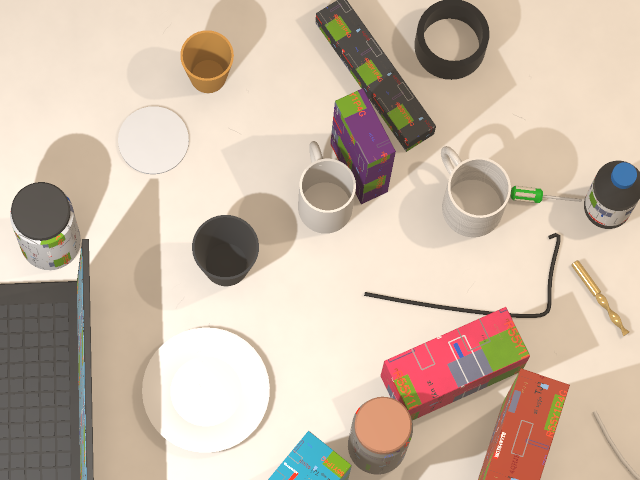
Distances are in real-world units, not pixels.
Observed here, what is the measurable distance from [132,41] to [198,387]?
468mm

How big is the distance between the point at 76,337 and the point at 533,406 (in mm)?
592

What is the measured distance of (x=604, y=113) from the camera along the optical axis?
2949mm

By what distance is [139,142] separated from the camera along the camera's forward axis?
2.916m

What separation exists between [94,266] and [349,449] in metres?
0.400

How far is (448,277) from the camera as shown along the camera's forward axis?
288.4cm

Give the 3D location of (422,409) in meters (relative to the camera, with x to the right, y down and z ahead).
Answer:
(0.126, 0.208, 2.785)

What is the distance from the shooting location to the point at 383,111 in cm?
291.1

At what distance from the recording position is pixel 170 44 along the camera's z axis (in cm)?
295.7

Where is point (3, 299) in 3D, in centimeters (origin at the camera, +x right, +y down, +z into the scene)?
(-39.7, 7.5, 284.8)

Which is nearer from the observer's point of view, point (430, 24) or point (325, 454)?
point (325, 454)

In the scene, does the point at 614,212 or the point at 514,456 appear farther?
the point at 614,212

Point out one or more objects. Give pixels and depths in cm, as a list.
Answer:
- jar (380,435): 268.1 cm
- cup (225,249): 288.1 cm

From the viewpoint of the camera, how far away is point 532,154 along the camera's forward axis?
9.616 ft

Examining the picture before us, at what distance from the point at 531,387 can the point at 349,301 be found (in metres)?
0.325

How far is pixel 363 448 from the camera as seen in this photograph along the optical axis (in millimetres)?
2694

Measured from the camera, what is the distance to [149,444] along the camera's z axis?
2.816 meters
